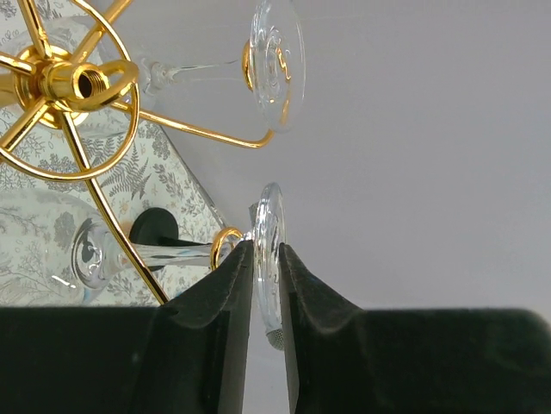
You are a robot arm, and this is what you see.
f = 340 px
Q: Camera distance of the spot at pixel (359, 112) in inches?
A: Around 18.4 in
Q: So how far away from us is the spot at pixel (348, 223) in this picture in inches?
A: Around 27.4 in
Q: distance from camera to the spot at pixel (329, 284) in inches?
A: Around 38.3 in
